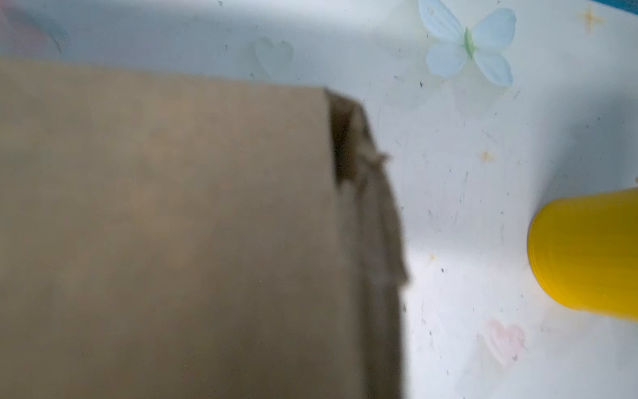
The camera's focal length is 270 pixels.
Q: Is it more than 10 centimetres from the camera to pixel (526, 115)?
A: yes
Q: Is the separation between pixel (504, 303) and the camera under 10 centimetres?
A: no
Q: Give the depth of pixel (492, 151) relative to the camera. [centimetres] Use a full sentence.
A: Pixel (492, 151) appears at a camera distance of 26.1 centimetres.
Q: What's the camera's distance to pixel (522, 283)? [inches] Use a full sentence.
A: The z-distance from the camera to pixel (522, 283) is 9.7 inches.
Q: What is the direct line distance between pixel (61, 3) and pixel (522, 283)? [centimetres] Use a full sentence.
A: The segment joining pixel (61, 3) and pixel (522, 283) has a length of 44.2 centimetres.
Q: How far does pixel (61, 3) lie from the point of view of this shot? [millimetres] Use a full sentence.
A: From where the picture was taken, pixel (61, 3) is about 211 millimetres away.
